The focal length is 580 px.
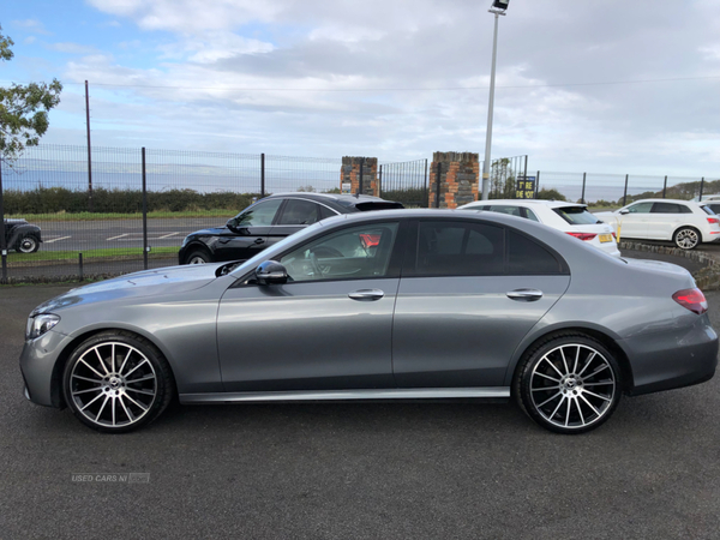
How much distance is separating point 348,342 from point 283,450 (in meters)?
0.82

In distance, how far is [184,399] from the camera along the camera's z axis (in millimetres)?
3994

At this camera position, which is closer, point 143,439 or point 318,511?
point 318,511

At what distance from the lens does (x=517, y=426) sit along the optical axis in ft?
13.7

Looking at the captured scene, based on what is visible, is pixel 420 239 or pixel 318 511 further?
pixel 420 239

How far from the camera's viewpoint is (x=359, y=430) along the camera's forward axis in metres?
4.11

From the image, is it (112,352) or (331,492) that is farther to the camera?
(112,352)

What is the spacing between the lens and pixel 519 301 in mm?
3924

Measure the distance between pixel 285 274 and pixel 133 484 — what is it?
1.56 m

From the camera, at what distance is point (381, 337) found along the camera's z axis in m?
3.89

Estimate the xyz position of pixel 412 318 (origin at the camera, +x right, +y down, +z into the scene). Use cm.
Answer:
(35, 33, 389)

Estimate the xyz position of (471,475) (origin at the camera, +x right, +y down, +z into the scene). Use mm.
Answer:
(664, 1230, 3447)

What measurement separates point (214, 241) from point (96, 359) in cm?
570

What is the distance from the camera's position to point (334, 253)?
4117mm

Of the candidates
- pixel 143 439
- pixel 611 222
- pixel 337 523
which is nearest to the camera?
pixel 337 523

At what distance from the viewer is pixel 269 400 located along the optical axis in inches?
157

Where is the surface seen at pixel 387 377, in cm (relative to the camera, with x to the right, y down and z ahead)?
(18, 74, 395)

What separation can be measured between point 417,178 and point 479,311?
42.3ft

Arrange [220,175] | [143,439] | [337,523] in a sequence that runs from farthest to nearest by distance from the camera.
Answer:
[220,175] → [143,439] → [337,523]

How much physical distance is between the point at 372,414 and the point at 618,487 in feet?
5.84

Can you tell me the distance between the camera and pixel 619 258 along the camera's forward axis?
4.43 meters

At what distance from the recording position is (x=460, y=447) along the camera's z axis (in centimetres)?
384

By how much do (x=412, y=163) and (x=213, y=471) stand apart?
13705 millimetres
